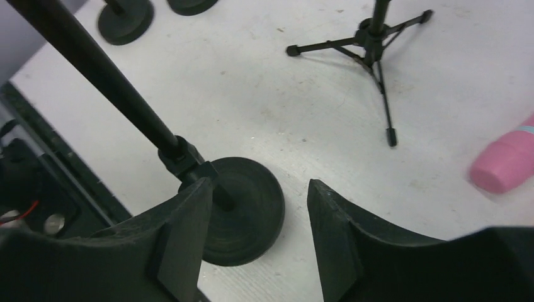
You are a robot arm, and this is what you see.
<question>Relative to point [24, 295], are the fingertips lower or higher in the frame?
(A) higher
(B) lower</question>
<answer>(A)</answer>
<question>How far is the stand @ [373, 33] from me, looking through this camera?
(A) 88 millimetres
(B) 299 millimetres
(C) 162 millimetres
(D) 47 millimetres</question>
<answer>(B)</answer>
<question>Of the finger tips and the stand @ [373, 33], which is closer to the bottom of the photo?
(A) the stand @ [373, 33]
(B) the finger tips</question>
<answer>(B)</answer>
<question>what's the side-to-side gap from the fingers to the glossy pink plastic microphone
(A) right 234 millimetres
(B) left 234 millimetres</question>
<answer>(A)</answer>
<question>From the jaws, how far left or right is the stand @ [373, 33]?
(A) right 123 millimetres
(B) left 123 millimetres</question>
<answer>(A)</answer>
